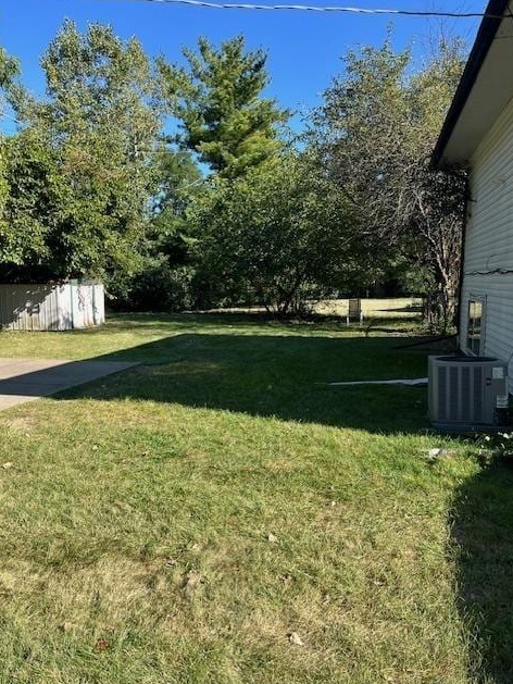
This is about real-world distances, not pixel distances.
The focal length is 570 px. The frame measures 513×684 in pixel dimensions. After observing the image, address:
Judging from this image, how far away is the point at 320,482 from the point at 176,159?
98.3 feet

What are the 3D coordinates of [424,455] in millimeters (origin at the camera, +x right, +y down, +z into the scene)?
(1339, 902, 4569)

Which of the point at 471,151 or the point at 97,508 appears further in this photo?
the point at 471,151

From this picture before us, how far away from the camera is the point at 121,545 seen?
320 centimetres

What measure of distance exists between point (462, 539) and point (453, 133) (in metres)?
7.79

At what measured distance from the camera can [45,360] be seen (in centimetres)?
1070

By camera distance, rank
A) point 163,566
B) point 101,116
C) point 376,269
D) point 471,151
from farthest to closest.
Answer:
point 101,116 → point 376,269 → point 471,151 → point 163,566

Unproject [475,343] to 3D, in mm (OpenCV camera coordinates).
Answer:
(3861, 19, 10094)

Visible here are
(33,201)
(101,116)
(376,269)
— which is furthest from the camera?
(101,116)

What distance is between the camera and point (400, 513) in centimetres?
357

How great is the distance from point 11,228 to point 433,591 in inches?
552

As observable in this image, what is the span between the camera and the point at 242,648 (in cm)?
233

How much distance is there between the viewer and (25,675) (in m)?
2.18

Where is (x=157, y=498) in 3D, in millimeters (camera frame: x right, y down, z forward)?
(-671, 1055, 3862)

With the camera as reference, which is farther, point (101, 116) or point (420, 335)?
point (101, 116)

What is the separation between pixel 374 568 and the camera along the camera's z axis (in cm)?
293

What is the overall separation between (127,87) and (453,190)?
21.1m

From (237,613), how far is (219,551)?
0.57 meters

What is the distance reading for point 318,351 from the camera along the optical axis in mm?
11727

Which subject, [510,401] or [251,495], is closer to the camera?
[251,495]

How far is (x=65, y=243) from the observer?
15.4 m

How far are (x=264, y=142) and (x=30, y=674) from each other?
3284 centimetres

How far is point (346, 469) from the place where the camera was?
4347 millimetres
